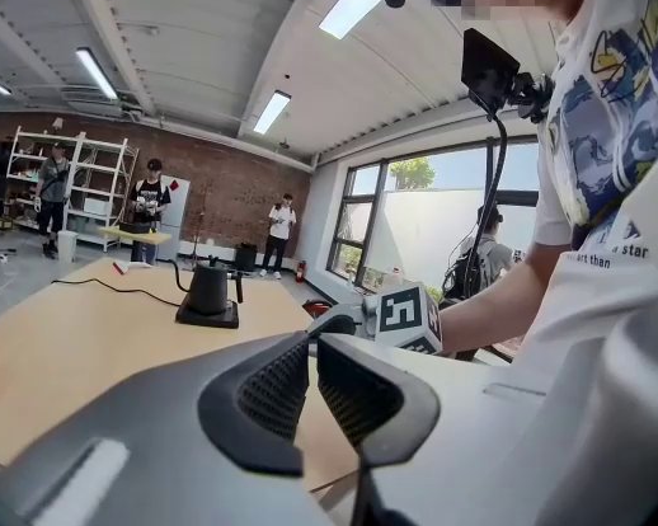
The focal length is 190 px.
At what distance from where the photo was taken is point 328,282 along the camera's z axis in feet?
11.250

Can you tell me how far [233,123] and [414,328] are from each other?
429.9cm

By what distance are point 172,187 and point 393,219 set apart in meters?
3.666

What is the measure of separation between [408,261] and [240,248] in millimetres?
3081

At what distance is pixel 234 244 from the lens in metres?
3.865

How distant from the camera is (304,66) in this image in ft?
4.729

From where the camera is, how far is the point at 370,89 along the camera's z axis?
168.7 cm

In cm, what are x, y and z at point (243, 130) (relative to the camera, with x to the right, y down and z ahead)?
(-155.8, -243.1, 282.4)

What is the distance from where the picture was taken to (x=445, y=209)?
2.126 meters

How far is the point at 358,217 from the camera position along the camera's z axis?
3.458 meters

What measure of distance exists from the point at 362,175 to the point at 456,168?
1.799 meters

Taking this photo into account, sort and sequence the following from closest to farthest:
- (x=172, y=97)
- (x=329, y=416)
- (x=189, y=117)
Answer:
(x=329, y=416), (x=172, y=97), (x=189, y=117)

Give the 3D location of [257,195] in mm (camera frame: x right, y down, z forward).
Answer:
(-1568, -1480, 3850)

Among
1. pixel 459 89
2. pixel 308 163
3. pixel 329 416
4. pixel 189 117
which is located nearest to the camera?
pixel 329 416

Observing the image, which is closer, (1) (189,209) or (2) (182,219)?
(2) (182,219)

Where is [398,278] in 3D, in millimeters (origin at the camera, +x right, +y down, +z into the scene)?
(890, 213, 2434)

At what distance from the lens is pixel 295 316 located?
779 mm

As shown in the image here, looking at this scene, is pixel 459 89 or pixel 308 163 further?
pixel 308 163

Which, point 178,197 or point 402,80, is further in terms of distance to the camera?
point 178,197

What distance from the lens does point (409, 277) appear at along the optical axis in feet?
8.198

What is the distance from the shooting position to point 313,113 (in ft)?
7.887

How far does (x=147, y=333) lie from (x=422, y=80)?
106.12 inches

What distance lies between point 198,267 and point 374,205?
9.574 feet
